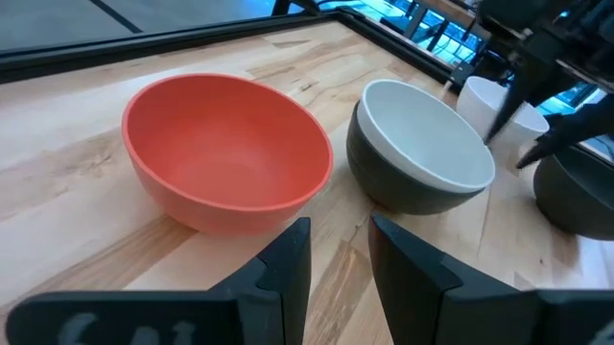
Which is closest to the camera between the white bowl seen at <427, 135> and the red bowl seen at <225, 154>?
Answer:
The red bowl.
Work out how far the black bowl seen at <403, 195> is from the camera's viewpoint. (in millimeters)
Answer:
277 millimeters.
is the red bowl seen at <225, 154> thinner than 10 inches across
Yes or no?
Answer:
Yes.
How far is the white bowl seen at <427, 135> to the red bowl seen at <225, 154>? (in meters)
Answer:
0.232 meters.
